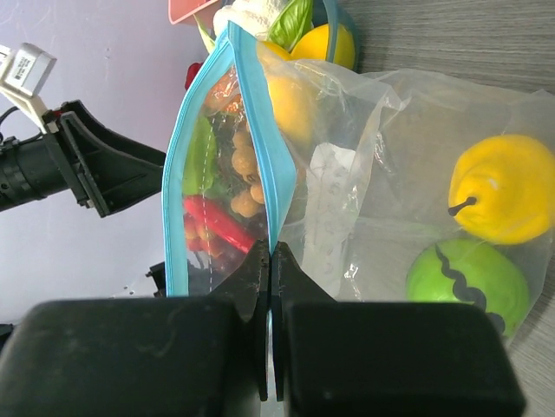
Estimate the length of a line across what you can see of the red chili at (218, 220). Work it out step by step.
Real size ≈ 1.1 cm
Opposite edges: (212, 230), (225, 212)
Apparent size = √((225 - 212)² + (230 - 212)²) = 22 px
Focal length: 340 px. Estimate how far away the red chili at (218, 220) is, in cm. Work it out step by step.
Depth = focal length × real size / apparent size = 340 × 1.1 / 22 = 17.0 cm
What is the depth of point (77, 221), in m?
0.720
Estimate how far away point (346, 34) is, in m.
0.338
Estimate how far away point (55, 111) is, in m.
0.331
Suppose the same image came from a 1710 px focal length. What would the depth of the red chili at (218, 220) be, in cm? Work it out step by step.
Depth = focal length × real size / apparent size = 1710 × 1.1 / 22 = 85.5 cm
